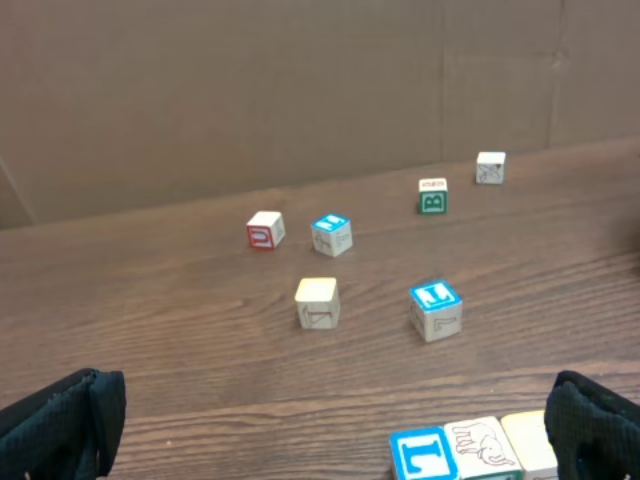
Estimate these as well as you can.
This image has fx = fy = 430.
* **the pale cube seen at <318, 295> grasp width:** 3 cm
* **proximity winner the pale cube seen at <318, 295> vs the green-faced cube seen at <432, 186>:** The pale cube
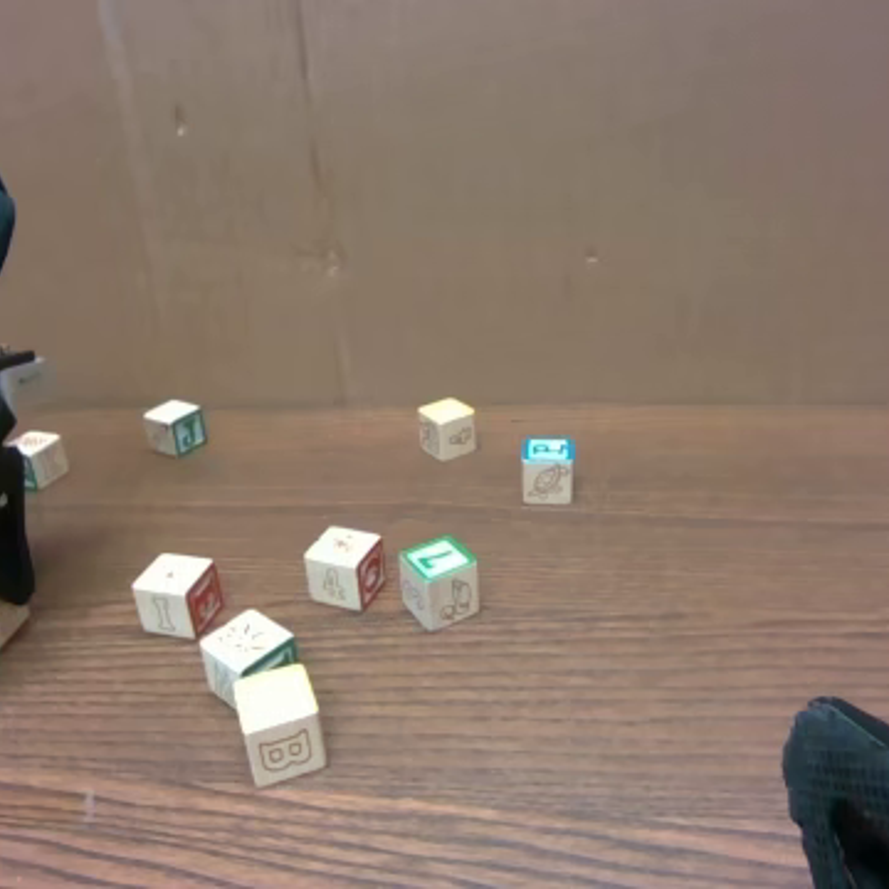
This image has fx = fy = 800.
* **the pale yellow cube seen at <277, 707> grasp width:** 3 cm
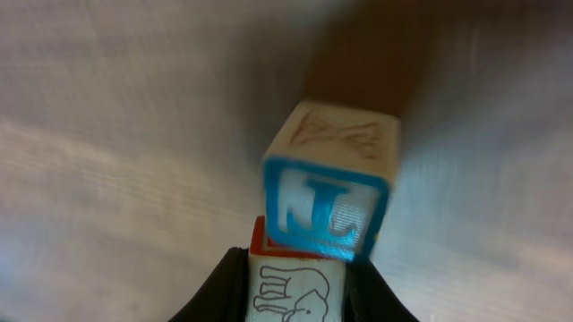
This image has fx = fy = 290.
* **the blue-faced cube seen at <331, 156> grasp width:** 3 cm
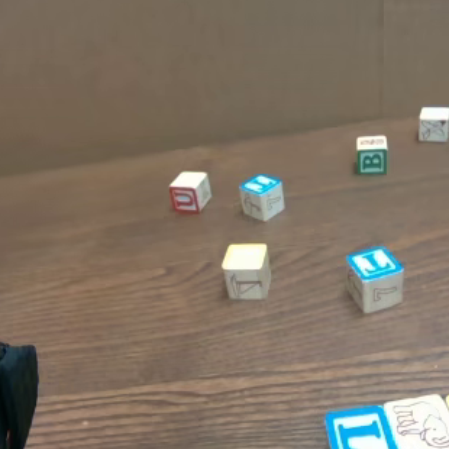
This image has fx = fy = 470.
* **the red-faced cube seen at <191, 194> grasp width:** 4 cm
